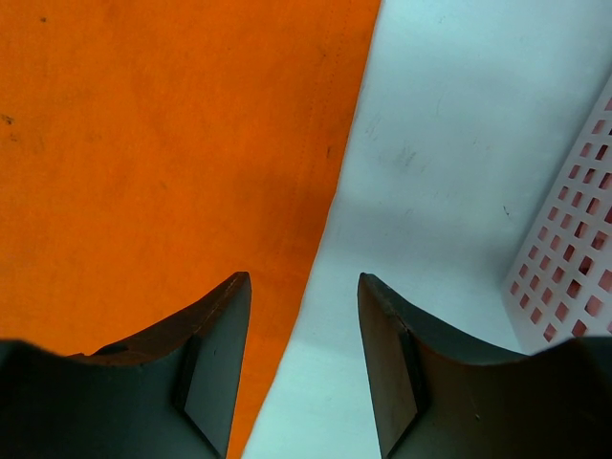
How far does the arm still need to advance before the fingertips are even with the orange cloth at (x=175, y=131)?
6.5 centimeters
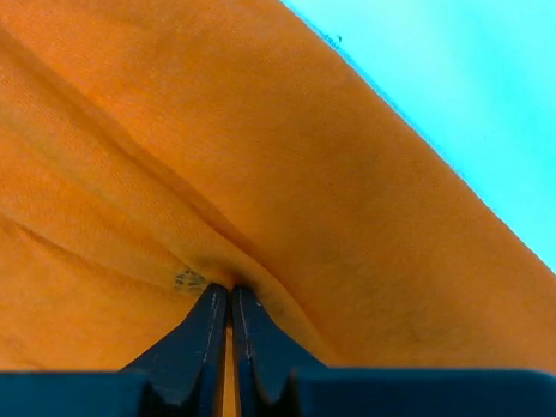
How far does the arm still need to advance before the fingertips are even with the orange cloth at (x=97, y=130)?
2.2 centimeters
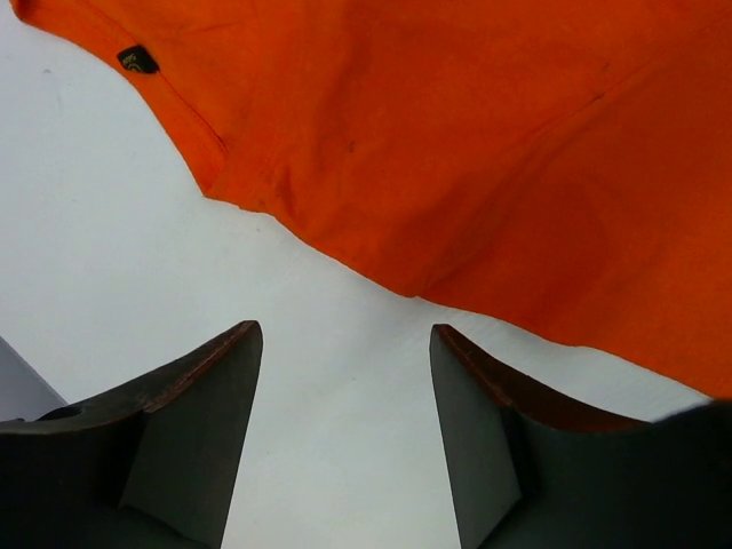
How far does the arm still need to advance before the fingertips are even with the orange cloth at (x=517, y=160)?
9.0 centimeters
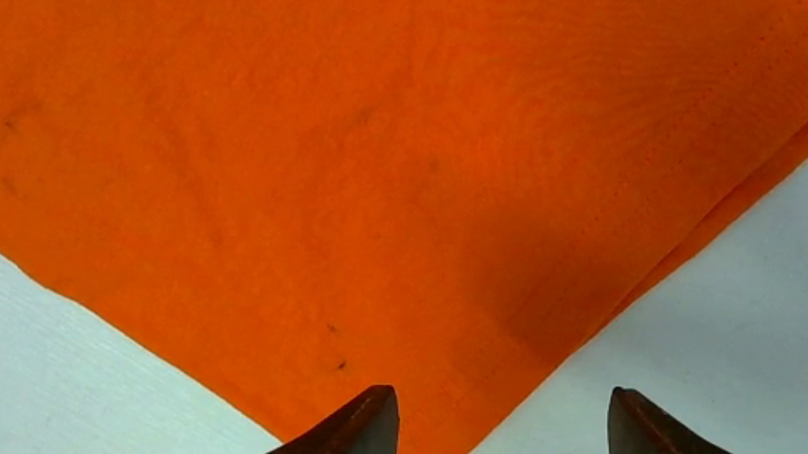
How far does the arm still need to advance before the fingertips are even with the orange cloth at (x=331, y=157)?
6.2 centimeters
